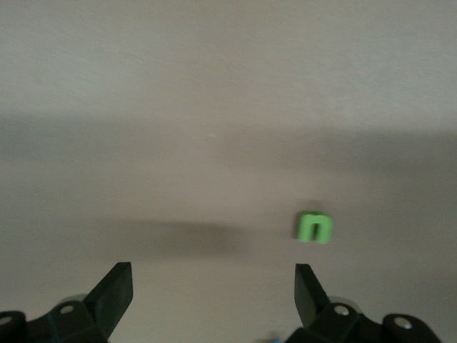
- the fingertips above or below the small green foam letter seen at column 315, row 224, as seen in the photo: below
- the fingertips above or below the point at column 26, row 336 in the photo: above
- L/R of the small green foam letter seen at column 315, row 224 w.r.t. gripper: right
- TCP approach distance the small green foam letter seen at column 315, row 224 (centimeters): 5.6
